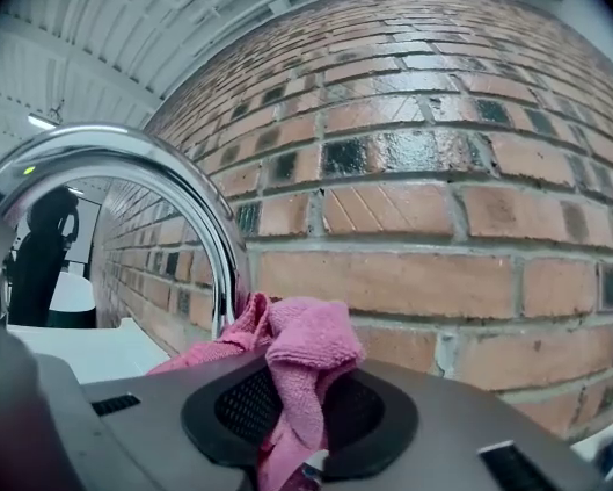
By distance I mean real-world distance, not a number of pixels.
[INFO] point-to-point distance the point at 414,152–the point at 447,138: 4.0 cm.
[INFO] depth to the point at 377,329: 12.2 cm.
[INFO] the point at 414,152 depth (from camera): 14.1 cm.
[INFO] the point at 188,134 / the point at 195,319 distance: 48.6 cm.
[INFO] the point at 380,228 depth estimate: 14.0 cm.
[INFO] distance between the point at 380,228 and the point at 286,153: 14.5 cm.
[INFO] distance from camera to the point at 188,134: 39.3 cm.
